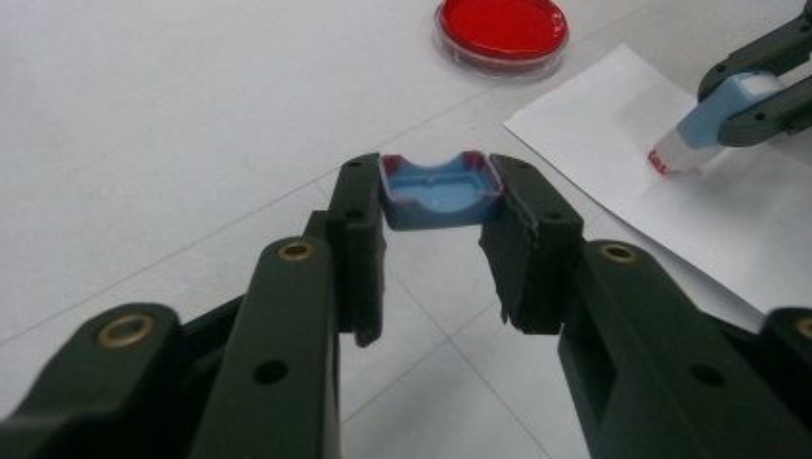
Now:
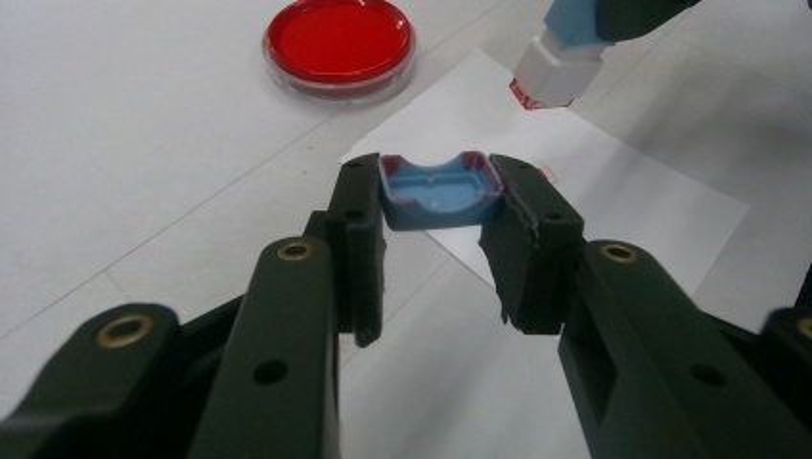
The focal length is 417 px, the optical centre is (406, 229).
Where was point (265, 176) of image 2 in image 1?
[438, 128]
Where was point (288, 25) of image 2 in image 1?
[460, 0]
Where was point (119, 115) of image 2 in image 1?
[313, 62]
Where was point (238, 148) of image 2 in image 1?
[414, 101]
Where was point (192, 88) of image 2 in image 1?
[372, 48]
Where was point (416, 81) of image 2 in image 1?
[567, 66]
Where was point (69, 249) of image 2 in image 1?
[283, 161]
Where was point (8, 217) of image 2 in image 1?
[234, 130]
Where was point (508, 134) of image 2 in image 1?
[652, 123]
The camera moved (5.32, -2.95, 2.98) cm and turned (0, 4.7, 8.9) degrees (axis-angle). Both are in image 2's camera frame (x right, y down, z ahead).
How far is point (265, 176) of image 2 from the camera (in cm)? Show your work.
Match in image 1: (438, 128)
Lens distortion: small
Corrected for the turn = (438, 128) rotated by (0, -4.7, -8.9) degrees = (388, 127)
Shift in x = 388 - 265 = 123 px
Pixels from centre = 388 - 406 = -18 px
Depth = (focal length × move right - pixels from centre × move ahead) / shift = (417 × 5.32 - (-18) × 2.98) / 123 = (2218.44 - (-53.64)) / 123 = 2272.08 / 123 = 18.5 cm
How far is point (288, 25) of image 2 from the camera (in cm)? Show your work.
Match in image 1: (460, 0)
Lens distortion: small
Corrected for the turn = (460, 0) rotated by (0, -4.7, -8.9) degrees = (390, -2)
Shift in x = 390 - 288 = 102 px
Pixels from centre = 390 - 406 = -16 px
Depth = (focal length × move right - pixels from centre × move ahead) / shift = (417 × 5.32 - (-16) × 2.98) / 102 = (2218.44 - (-47.68)) / 102 = 2266.12 / 102 = 22.2 cm
